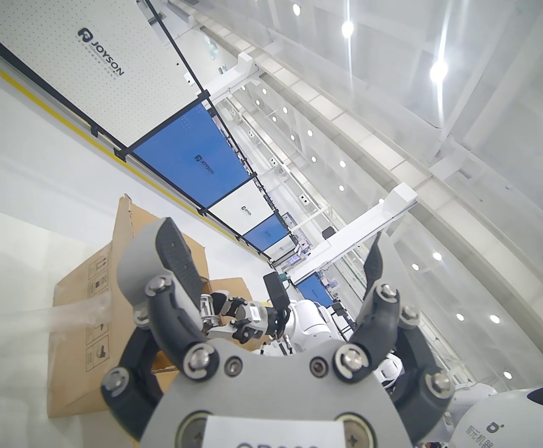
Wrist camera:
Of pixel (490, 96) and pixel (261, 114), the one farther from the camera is pixel (261, 114).
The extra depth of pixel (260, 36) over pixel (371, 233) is 1.66m.
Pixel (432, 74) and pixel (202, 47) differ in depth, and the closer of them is pixel (432, 74).
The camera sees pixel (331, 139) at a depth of 10.07m.
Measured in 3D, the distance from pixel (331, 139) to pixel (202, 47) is 8.60m.
